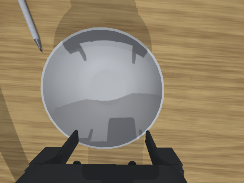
Question: So how far is point (99, 116) from the pen near (29, 22)? (Unit: cm)
Answer: The distance of point (99, 116) from the pen near (29, 22) is about 20.8 cm.

Question: Relative to point (130, 87), how far back does point (199, 173) sit? (Unit: cm)
Answer: Compared with point (130, 87), point (199, 173) is farther from the lens by 4.1 cm.

Question: quick check: point (88, 52) or the bowl near (102, 87) closer to cam?
Answer: Between point (88, 52) and the bowl near (102, 87), the one more in the foreground is point (88, 52).

Question: What's the depth to the pen near (29, 22)? (Unit: cm)
Answer: In this image, the depth of the pen near (29, 22) is roughly 19.8 cm.

Question: For this image, is point (7, 128) less than 10 cm away from the camera?
Answer: nope

